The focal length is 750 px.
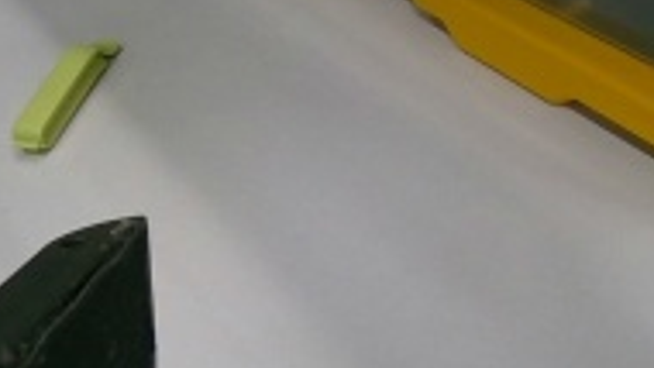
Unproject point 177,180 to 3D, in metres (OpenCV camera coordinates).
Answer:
(-0.052, -0.001, 0.267)

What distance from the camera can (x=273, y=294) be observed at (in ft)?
0.740

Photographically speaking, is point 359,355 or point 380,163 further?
point 380,163

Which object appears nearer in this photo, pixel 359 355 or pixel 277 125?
pixel 359 355

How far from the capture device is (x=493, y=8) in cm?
26.8

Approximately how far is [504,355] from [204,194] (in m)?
0.117

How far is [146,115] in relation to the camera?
29.5 centimetres

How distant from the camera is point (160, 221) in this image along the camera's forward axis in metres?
0.254

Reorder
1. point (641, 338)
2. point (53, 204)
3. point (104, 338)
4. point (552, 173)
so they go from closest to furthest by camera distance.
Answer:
point (104, 338) → point (641, 338) → point (552, 173) → point (53, 204)

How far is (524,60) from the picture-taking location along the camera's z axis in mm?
261

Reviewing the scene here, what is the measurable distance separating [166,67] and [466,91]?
0.409 ft

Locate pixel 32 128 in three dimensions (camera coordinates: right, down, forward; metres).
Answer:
(-0.109, -0.020, 0.285)

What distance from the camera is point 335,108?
11.00 inches

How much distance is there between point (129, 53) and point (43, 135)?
61 mm

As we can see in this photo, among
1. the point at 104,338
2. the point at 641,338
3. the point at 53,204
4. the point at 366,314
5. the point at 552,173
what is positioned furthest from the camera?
the point at 53,204

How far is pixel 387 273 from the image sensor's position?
0.224 m

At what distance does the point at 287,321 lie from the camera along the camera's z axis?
0.217m

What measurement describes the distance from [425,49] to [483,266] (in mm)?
109

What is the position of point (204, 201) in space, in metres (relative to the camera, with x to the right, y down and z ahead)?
(-0.041, 0.006, 0.257)

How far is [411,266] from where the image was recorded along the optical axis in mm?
224

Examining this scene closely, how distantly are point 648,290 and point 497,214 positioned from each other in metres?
0.050

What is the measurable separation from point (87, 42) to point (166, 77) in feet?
0.173

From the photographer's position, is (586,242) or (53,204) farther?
(53,204)
